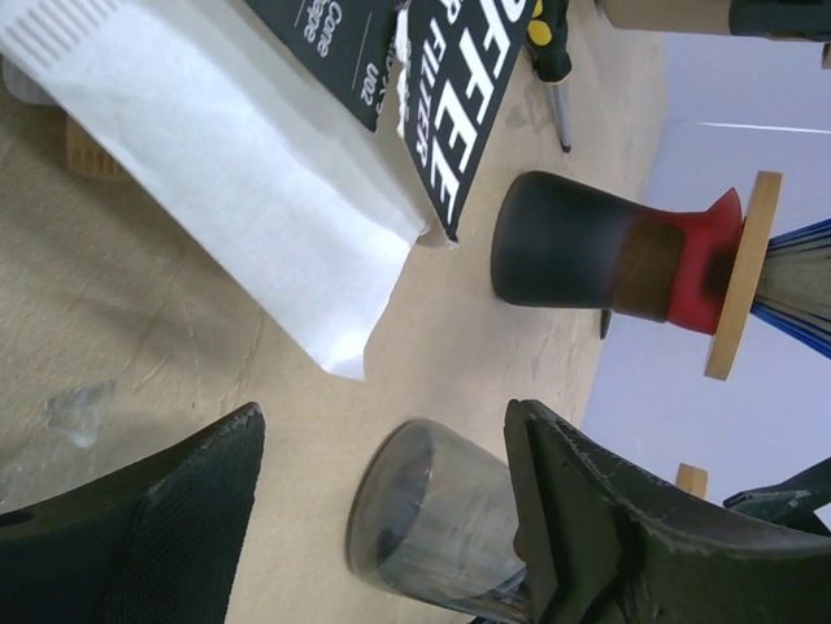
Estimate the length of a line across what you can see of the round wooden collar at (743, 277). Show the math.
Actual size ≈ 11.2 cm
Endpoints: (716, 379), (772, 172)
Size in the image = √((772 − 716)² + (379 − 172)²) = 214 px
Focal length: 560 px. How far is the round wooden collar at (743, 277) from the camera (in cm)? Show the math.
Depth = focal length × actual size ÷ size in the image = 560 × 11.2 ÷ 214 = 29.3 cm
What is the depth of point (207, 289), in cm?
15.9
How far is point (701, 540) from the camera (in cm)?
5.9
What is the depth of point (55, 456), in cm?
13.0
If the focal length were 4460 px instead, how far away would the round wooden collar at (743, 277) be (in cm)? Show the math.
Depth = focal length × actual size ÷ size in the image = 4460 × 11.2 ÷ 214 = 233.4 cm
